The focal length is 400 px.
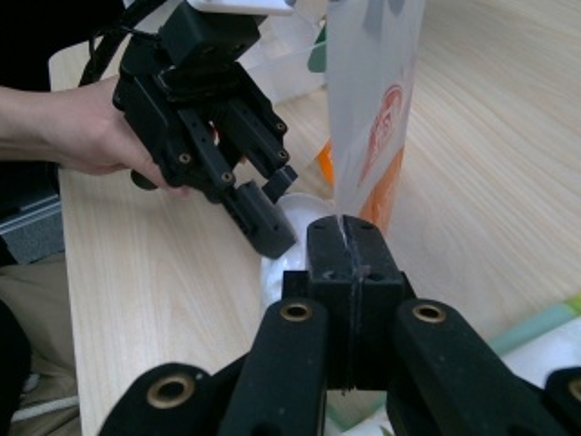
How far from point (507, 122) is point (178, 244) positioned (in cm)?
28.6

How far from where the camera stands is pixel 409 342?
2.53 inches

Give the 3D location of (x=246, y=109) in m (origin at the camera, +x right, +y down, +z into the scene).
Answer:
(-0.027, -0.066, 0.242)

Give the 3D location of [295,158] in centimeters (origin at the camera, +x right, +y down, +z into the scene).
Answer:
(0.4, -5.0, 33.8)

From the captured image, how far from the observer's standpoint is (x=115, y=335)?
0.858ft

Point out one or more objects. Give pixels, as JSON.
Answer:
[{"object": "pouch", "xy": [374, 117]}]

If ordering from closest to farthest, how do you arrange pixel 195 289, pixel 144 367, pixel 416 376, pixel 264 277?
pixel 416 376, pixel 264 277, pixel 144 367, pixel 195 289

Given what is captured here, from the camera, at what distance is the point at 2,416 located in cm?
31.5

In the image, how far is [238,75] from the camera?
242 mm

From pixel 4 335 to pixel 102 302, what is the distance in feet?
0.483

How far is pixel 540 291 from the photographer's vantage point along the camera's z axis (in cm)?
23.5

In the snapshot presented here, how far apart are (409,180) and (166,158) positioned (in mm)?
184

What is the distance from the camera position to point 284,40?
0.454 m

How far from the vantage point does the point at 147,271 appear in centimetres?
28.9

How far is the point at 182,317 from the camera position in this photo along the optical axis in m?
0.263

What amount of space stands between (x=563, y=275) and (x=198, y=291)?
0.770ft

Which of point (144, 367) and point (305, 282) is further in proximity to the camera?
point (144, 367)

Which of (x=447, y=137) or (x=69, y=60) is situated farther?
(x=69, y=60)
